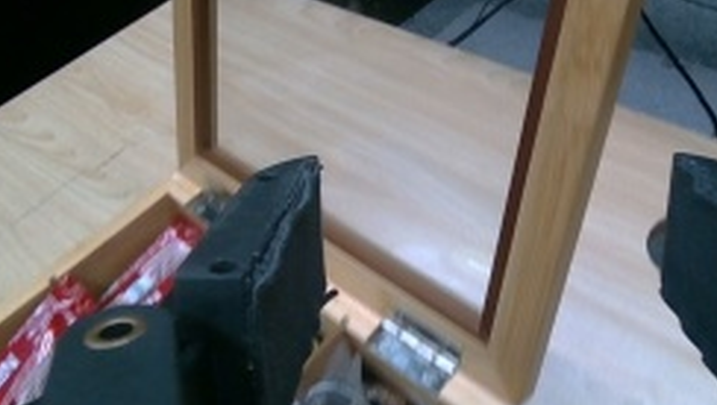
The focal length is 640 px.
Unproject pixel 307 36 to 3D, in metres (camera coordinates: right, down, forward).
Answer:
(-0.024, -0.080, 0.306)

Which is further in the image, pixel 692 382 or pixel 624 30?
pixel 692 382

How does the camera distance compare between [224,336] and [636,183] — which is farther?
[636,183]

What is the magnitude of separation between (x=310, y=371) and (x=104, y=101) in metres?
0.39

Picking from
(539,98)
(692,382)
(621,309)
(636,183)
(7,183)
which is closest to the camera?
(539,98)

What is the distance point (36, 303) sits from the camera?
1.084 feet

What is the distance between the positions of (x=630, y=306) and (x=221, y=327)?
298 mm

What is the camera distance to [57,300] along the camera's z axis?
327 millimetres

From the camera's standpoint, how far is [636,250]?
0.34 m

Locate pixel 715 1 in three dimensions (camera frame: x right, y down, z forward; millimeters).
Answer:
(872, -491, 1434)

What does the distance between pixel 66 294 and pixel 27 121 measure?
303 millimetres

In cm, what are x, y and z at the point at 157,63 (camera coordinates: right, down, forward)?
(-17.7, -12.5, 58.6)

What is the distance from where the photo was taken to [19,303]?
0.33m

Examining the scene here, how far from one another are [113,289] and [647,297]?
27.7 centimetres

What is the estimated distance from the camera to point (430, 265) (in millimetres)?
258

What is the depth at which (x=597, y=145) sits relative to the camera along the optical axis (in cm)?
18.6

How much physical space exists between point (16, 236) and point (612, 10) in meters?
0.44

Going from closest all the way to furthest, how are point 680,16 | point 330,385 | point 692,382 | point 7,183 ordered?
point 330,385
point 692,382
point 7,183
point 680,16

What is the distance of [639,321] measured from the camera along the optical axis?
31.7cm

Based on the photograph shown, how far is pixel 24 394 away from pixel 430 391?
172 millimetres

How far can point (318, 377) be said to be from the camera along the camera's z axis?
26.5cm

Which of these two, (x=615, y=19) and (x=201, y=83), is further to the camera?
(x=201, y=83)

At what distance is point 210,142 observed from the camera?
1.147 ft
